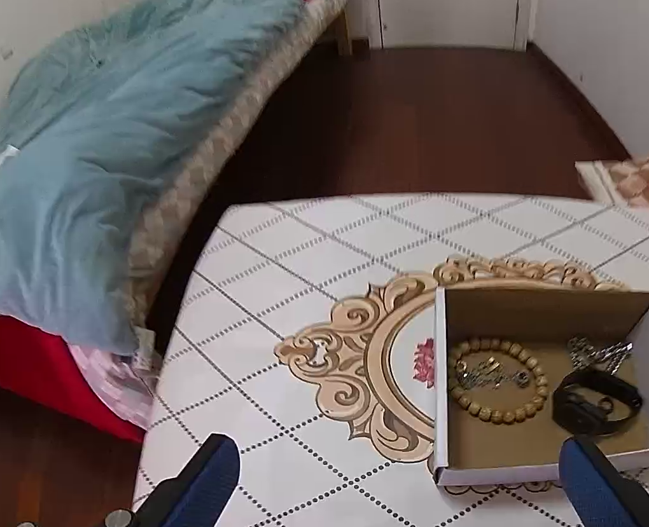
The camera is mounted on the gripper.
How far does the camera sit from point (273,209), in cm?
45.1
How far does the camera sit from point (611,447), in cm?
20.3
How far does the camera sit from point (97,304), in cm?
35.7
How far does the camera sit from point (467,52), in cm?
191.2
